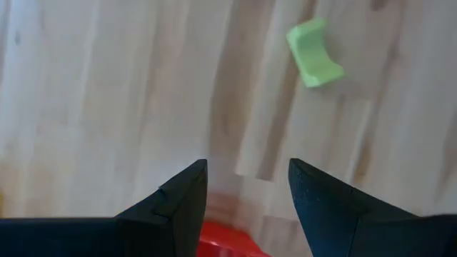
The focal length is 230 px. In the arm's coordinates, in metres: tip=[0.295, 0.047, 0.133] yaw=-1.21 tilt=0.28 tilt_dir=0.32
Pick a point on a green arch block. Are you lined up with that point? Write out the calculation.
Green arch block: at (314, 53)
Going straight down, the gripper lands at: (238, 139)
Offset right in the image ≈ 0.079 m
Offset up in the image ≈ 0.091 m
Image right, in the arm's axes = (cos(yaw), sin(yaw)) = (cos(-1.21), sin(-1.21)) = (0.353, -0.936)
Image up, in the arm's axes = (-sin(yaw), cos(yaw)) = (0.936, 0.353)
Move = offset right · image right + offset up · image up = 0.079 · (0.353, -0.936) + 0.091 · (0.936, 0.353) = (0.113, -0.042) m
Goal = tip + move = (0.295, 0.047) + (0.113, -0.042) = (0.408, 0.005) m
Distance to move = √(0.113² + (-0.042)²) = 0.121 m
Lined up (within 0.02 m)? 0.121 ≥ 0.02, so no
